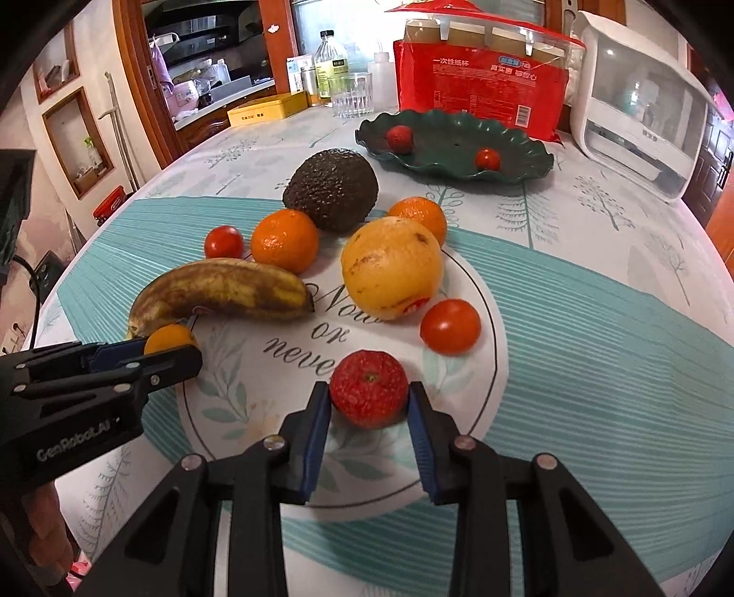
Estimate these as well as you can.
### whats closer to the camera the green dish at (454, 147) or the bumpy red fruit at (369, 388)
bumpy red fruit

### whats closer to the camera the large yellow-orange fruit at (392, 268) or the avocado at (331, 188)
large yellow-orange fruit

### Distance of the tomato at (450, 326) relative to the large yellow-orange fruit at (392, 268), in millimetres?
38

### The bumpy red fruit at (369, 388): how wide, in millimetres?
32

